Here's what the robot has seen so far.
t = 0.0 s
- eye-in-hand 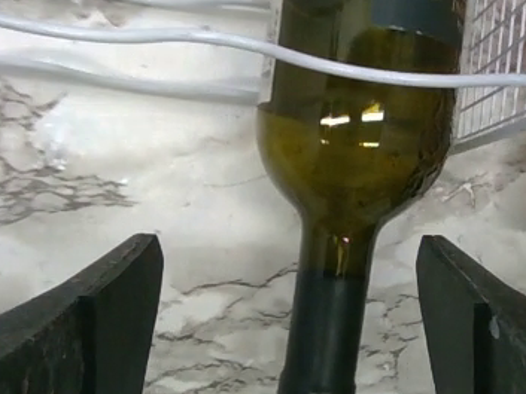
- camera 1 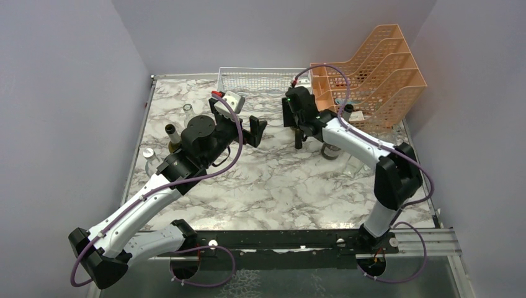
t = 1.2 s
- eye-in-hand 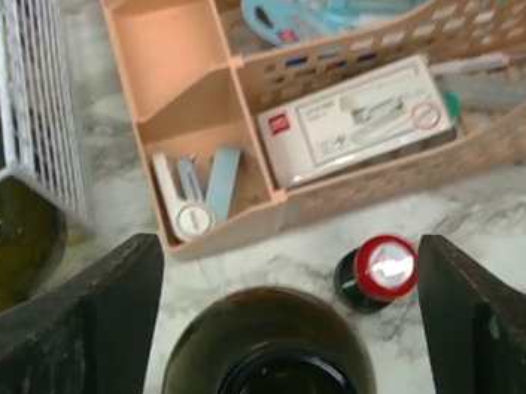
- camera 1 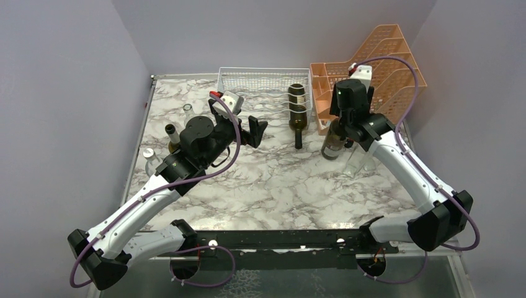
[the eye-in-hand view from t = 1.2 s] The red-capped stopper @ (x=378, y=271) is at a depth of thirty-four centimetres.
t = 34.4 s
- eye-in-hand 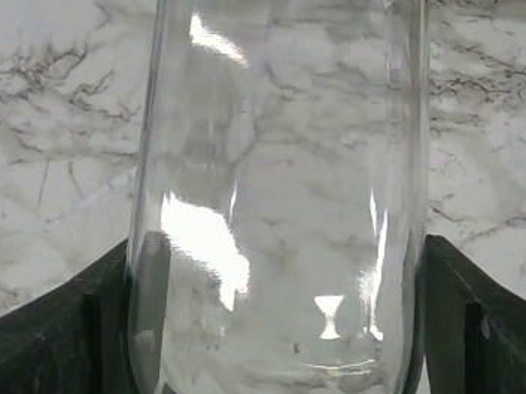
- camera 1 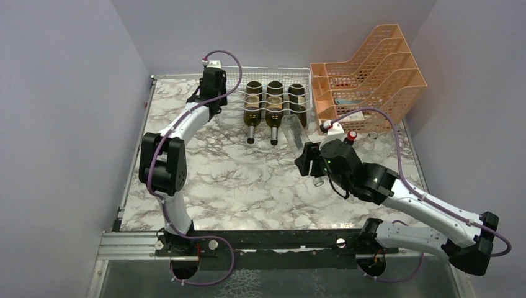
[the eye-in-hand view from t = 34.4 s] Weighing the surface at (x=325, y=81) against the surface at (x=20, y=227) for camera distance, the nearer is the surface at (x=325, y=81).
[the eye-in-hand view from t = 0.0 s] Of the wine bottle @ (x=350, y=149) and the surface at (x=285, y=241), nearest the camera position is the wine bottle @ (x=350, y=149).
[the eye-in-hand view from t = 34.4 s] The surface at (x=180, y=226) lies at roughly thirteen centimetres from the camera.
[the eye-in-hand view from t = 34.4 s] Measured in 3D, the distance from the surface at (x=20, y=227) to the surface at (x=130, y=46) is fourteen centimetres.
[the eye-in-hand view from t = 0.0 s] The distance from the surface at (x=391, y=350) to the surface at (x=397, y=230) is five centimetres.
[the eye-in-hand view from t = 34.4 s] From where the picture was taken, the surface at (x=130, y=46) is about forty-one centimetres away.
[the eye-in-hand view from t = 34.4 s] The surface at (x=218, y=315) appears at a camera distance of twelve centimetres.
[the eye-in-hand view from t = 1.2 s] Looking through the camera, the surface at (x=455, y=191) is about forty-three centimetres away.
